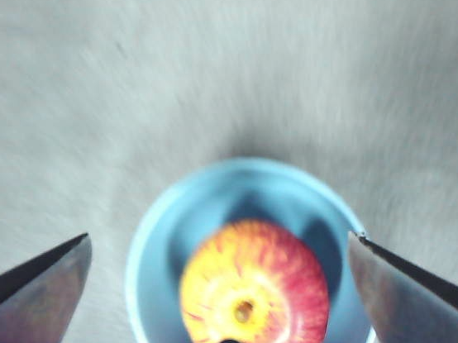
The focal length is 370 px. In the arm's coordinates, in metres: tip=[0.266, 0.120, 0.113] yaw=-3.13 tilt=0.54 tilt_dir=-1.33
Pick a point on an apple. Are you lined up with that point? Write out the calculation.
Apple: at (255, 292)
Spot straight below the gripper: (235, 240)
Offset right in the image: about 0.009 m
Offset up in the image: about -0.022 m
Image right, in the arm's axes = (cos(yaw), sin(yaw)) = (cos(-3.13), sin(-3.13)) = (-1.000, -0.012)
Image up, in the arm's axes = (-sin(yaw), cos(yaw)) = (0.012, -1.000)
Move = offset right * image right + offset up * image up = 0.009 * (-1.000, -0.012) + (-0.022) * (0.012, -1.000) = (-0.009, 0.022) m
Target = tip + move = (0.266, 0.120) + (-0.009, 0.022) = (0.257, 0.142) m
Length of the move = sqrt((-0.009)^2 + 0.022^2) = 0.024 m
Lined up (within 0.02 m)? 0.024 >= 0.02, so no
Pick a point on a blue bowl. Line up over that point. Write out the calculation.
Blue bowl: at (161, 264)
Spot straight below the gripper: (235, 240)
Offset right in the image: about -0.045 m
Offset up in the image: about -0.014 m
Image right, in the arm's axes = (cos(yaw), sin(yaw)) = (cos(-3.13), sin(-3.13)) = (-1.000, -0.012)
Image up, in the arm's axes = (-sin(yaw), cos(yaw)) = (0.012, -1.000)
Move = offset right * image right + offset up * image up = -0.045 * (-1.000, -0.012) + (-0.014) * (0.012, -1.000) = (0.045, 0.015) m
Target = tip + move = (0.266, 0.120) + (0.045, 0.015) = (0.311, 0.135) m
Length of the move = sqrt(0.045^2 + 0.015^2) = 0.047 m
Lined up already (within 0.02 m)? 0.047 >= 0.02, so no
